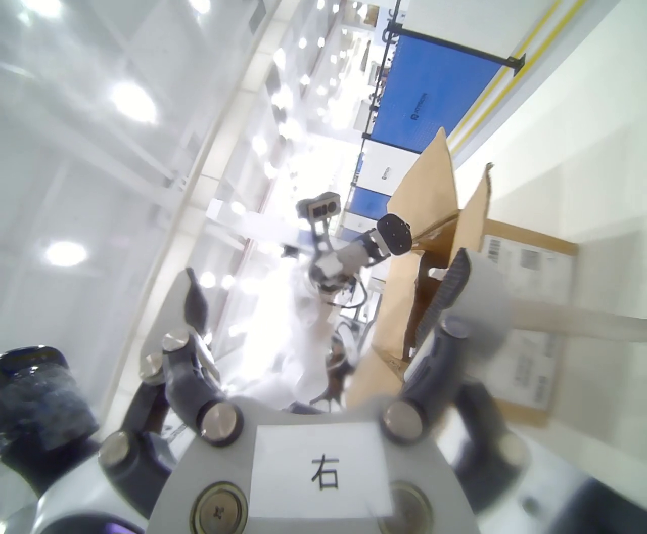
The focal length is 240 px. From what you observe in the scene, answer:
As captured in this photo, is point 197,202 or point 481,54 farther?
point 197,202

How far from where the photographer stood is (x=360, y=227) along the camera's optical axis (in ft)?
21.164

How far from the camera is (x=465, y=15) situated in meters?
1.704

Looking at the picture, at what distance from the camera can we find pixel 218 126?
5.095 m

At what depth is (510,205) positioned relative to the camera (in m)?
0.436

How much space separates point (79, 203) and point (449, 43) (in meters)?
4.807

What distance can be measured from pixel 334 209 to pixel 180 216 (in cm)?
565.1

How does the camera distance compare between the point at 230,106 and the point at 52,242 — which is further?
the point at 230,106

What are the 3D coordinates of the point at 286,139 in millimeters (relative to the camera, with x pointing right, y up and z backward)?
(-858, 3392, -6834)

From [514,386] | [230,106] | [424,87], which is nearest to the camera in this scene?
[514,386]

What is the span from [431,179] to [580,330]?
262 mm

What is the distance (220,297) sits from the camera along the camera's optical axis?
6.882 m

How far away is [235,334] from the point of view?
6.825 m

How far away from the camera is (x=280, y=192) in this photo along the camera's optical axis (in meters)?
6.929

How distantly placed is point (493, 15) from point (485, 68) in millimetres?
463

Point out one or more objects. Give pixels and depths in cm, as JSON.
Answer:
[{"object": "box", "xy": [530, 283], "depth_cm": 26.8}]

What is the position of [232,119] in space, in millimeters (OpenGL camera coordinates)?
(-1801, 2988, -5084)

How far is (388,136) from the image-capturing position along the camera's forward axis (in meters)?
3.237
